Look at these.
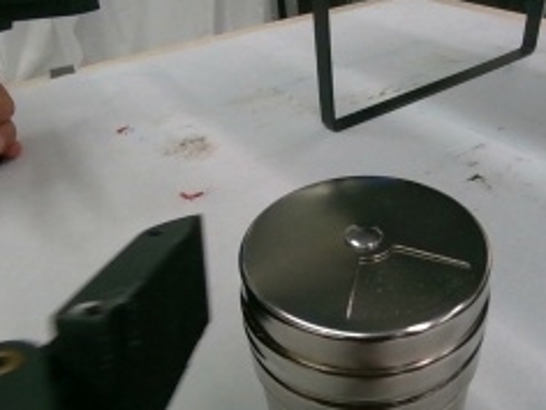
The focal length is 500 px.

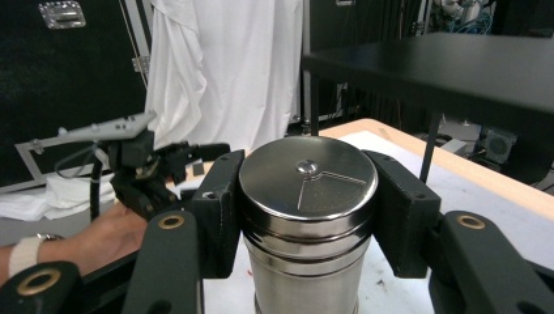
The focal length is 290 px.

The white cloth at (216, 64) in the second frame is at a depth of 1.645 metres.
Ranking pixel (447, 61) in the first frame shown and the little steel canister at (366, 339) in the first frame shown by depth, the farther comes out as pixel (447, 61) in the first frame shown.
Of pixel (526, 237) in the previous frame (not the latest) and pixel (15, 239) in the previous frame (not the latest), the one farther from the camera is pixel (15, 239) in the previous frame (not the latest).
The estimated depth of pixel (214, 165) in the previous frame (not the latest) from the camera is 0.271 metres.
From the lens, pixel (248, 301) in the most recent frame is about 0.285 metres away.
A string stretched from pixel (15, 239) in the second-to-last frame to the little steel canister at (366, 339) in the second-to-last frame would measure 0.211 metres.
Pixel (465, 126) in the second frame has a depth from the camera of 2.172 metres.
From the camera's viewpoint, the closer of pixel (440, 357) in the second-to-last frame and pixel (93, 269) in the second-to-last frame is pixel (440, 357) in the second-to-last frame.
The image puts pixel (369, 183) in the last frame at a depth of 0.080 metres.
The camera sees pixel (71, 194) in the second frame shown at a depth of 1.553 metres.
